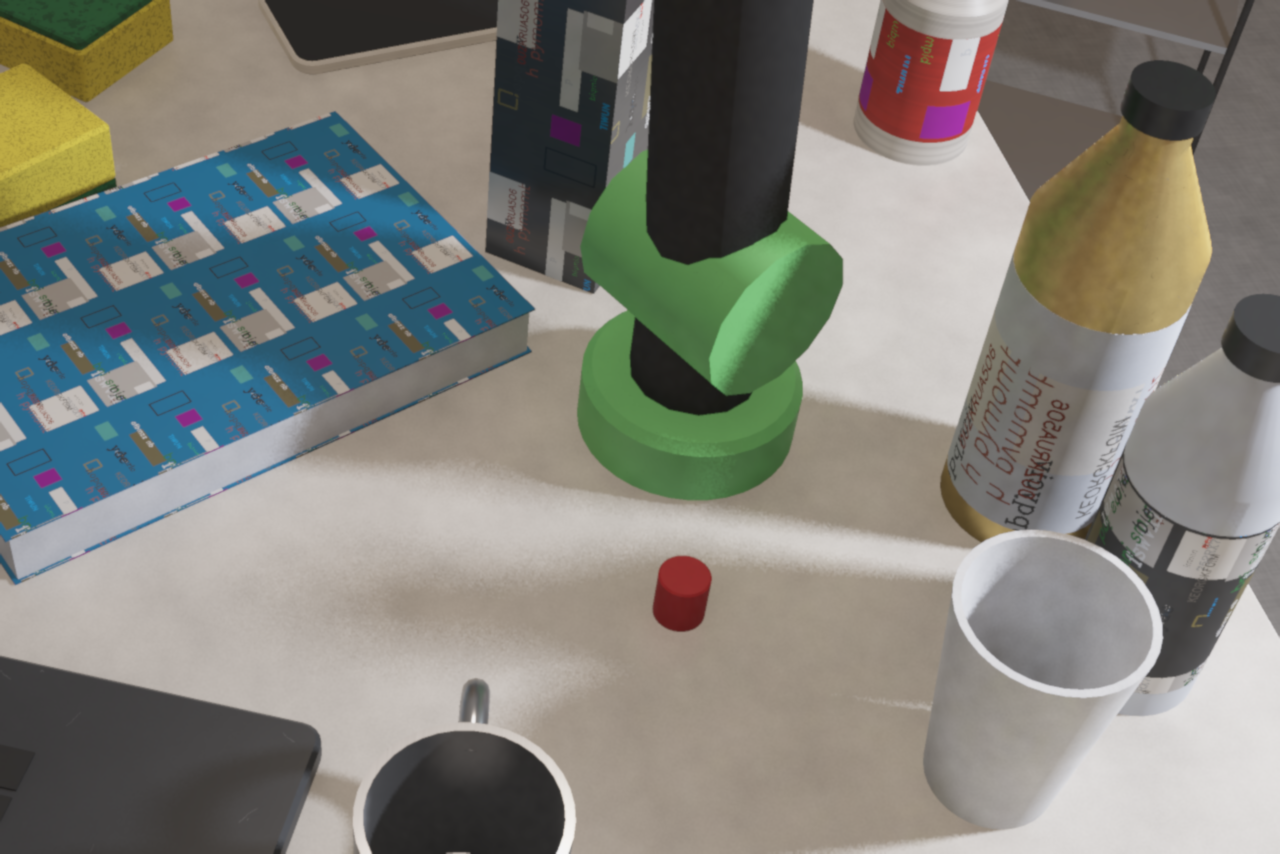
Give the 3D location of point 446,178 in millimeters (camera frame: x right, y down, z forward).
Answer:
(-96, -123, 909)

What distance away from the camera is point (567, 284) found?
0.86 metres

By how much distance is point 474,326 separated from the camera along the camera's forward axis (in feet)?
2.62

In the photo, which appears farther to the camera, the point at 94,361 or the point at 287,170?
the point at 287,170

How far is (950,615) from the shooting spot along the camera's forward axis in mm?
629

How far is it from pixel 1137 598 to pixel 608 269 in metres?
0.24

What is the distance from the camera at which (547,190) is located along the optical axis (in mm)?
830

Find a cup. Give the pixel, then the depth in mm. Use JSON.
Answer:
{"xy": [1048, 638], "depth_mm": 676}

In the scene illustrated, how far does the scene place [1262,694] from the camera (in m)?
0.73

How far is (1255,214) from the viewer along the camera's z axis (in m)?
2.35

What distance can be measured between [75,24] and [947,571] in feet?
1.65

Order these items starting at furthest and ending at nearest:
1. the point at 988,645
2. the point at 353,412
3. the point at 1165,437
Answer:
the point at 353,412, the point at 988,645, the point at 1165,437

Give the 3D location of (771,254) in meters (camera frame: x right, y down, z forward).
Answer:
(0.050, -0.065, 0.693)

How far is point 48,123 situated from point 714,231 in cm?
34.7

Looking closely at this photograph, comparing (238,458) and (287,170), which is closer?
(238,458)

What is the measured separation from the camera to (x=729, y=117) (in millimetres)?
646

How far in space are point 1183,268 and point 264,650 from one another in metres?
0.37

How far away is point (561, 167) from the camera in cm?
81.7
